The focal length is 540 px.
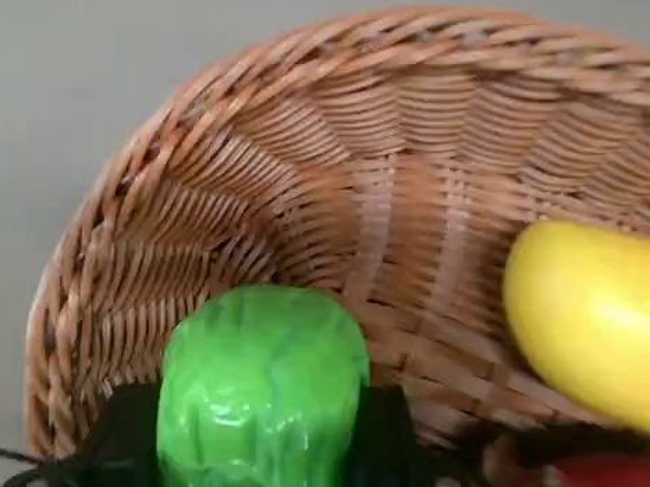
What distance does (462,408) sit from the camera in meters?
0.217

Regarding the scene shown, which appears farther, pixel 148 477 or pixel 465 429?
pixel 465 429

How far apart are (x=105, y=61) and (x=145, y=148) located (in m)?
0.093

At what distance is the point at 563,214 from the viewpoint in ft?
0.695

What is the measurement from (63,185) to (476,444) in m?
0.202

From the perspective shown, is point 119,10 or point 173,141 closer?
point 173,141

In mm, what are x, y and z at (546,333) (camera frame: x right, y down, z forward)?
(70, 28, 174)

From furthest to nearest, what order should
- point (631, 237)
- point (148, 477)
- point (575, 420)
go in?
1. point (575, 420)
2. point (631, 237)
3. point (148, 477)

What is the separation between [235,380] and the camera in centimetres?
11.1

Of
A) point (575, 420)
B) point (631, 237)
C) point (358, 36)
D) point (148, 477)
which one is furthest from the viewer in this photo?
point (575, 420)

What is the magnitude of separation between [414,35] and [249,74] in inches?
1.87

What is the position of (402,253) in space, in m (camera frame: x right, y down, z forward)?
(0.030, 0.004, 0.215)

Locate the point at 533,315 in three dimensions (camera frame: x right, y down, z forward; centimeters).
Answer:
(6.6, 2.3, 17.5)

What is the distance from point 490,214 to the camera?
8.36 inches

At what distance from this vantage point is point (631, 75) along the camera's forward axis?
0.152 m

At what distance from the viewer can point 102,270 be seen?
0.539ft

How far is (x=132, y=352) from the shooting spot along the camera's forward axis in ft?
0.634

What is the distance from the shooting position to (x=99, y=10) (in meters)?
0.219

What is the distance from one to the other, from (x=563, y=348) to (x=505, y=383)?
48 mm

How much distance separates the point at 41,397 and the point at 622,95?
19.2 centimetres

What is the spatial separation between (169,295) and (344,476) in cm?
11.2

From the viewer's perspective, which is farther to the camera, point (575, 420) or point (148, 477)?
point (575, 420)

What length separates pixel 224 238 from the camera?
8.28 inches
